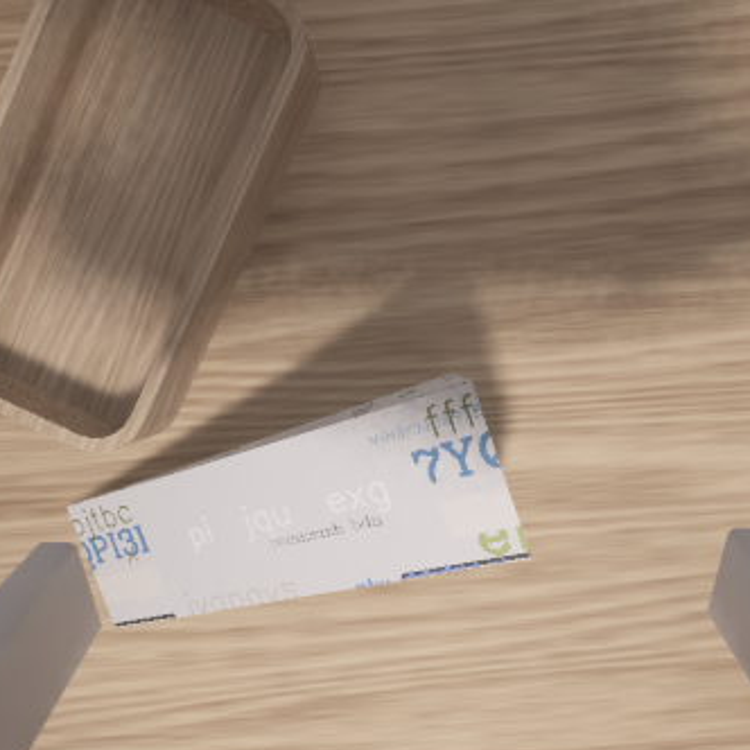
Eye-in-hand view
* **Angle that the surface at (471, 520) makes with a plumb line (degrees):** 67°
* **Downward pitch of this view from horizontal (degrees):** 86°
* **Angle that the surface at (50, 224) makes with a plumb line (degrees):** 90°
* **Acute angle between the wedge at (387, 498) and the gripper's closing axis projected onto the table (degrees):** 18°
